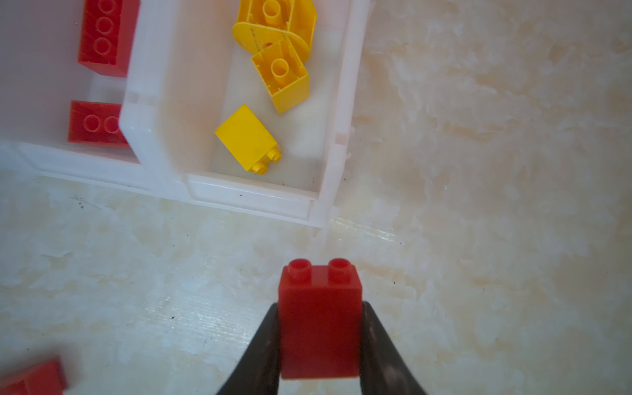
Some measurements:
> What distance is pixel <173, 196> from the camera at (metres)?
0.168
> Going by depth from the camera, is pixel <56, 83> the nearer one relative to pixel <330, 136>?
No.
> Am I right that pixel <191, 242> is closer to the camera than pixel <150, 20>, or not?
No.
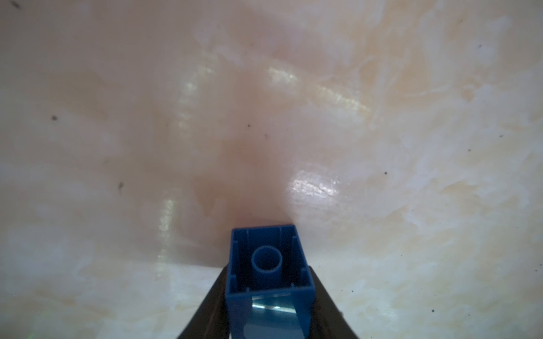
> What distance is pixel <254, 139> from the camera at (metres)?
0.077
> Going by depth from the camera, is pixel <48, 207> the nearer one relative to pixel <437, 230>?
Yes.
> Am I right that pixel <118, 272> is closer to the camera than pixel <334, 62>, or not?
No.
